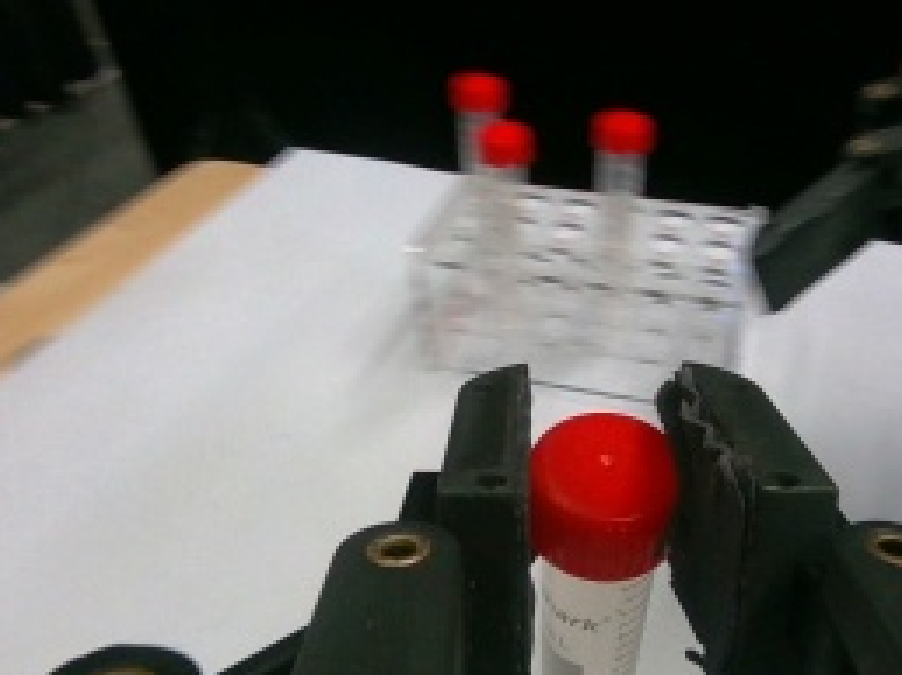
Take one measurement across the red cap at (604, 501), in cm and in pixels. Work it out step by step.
Physical size ≈ 2.1 cm
Edges: (604, 414), (604, 578)
Apparent size = 578 − 414 = 164 px
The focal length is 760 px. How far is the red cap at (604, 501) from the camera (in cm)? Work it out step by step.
Depth = focal length × physical size / apparent size = 760 × 2.1 / 164 = 9.7 cm
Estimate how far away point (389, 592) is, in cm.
6.5
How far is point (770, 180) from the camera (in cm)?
88.4
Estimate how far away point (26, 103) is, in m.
2.056
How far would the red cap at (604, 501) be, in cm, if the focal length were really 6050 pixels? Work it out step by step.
Depth = focal length × physical size / apparent size = 6050 × 2.1 / 164 = 77.5 cm
